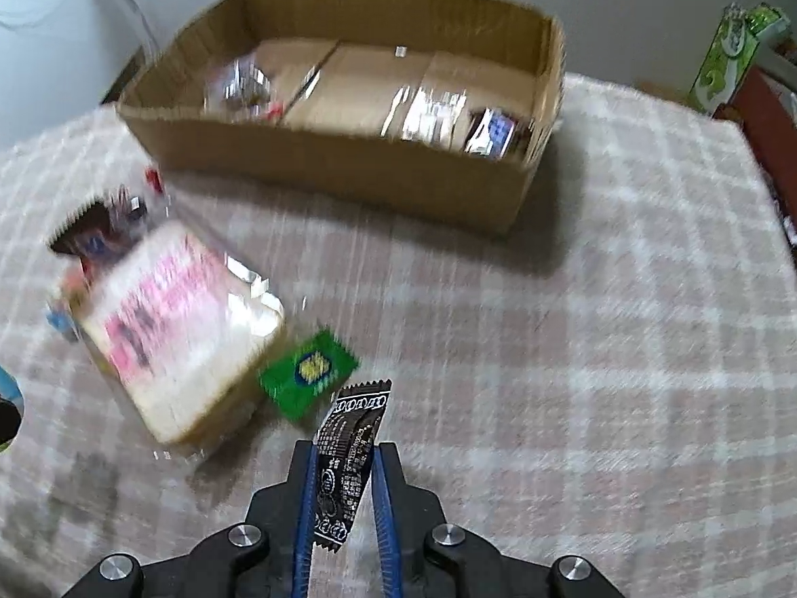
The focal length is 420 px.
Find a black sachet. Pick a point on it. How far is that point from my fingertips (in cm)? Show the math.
Where the fingertips would meet: pixel (342, 463), depth ~ 12.9 cm
Black sachet: pixel (348, 455), depth ~ 11.9 cm
Ahead = object depth - fingertip depth = 11.9 - 12.9 = -1.0 cm
Right of the fingertips ~ 0.2 cm
Down from the fingertips ~ -0.6 cm
Straight-line distance = sqrt(ahead**2 + right**2 + down**2) = sqrt((-1.0)**2 + 0.2**2 + (-0.6)**2) = 1.2 cm
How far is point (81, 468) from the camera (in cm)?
20.2
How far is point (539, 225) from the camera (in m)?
0.203
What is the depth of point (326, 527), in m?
0.116
